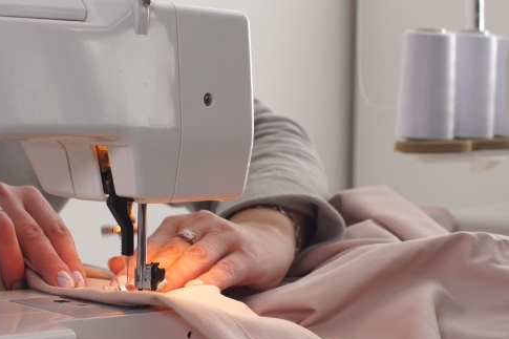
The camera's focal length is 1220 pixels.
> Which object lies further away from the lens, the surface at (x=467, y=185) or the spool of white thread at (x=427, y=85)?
The surface at (x=467, y=185).
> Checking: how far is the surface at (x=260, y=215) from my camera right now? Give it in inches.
About 36.7 in from the camera.
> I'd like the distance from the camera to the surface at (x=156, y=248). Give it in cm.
The depth is 85.6 cm.
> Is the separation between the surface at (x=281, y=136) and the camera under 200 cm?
Yes
